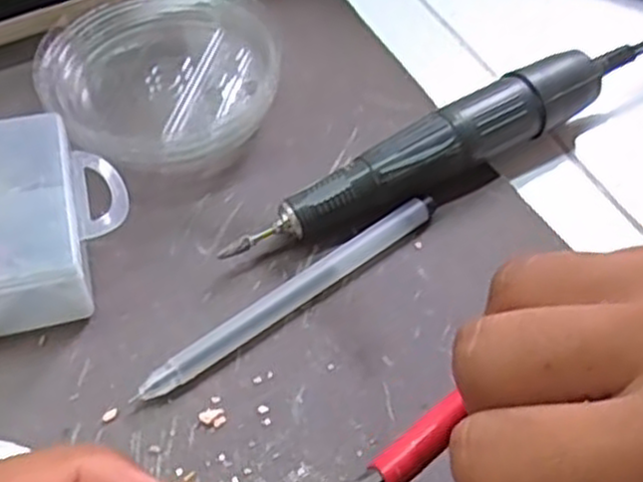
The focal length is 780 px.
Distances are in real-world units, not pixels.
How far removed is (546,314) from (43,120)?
0.193 m

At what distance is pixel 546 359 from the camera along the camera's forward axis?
0.164m

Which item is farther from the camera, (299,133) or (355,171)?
(299,133)

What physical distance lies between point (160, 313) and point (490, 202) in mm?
134

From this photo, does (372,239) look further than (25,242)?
Yes

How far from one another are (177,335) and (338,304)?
0.187 ft

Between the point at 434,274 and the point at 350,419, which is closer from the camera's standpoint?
the point at 350,419

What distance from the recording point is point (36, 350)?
0.864 feet

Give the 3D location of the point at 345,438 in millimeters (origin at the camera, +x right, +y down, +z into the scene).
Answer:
(8, 64, 250)

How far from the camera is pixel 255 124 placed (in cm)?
32.1

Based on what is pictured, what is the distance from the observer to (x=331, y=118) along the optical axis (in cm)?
33.1

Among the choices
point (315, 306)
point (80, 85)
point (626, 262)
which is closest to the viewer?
point (626, 262)

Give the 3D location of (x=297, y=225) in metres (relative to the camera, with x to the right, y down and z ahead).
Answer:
(-0.009, -0.006, 0.279)

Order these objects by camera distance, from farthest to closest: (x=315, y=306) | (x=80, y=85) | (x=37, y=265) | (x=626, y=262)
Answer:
(x=80, y=85), (x=315, y=306), (x=37, y=265), (x=626, y=262)

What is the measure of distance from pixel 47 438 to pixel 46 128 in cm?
10.8

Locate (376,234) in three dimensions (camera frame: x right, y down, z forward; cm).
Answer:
(2.0, -0.2, 28.9)

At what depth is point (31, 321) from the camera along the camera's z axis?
0.264 m

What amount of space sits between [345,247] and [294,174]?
0.045m

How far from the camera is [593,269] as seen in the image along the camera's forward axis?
187 mm

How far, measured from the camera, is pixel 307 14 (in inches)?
14.06

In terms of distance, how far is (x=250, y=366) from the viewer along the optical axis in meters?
0.262

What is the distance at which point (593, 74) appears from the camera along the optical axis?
31.7 centimetres
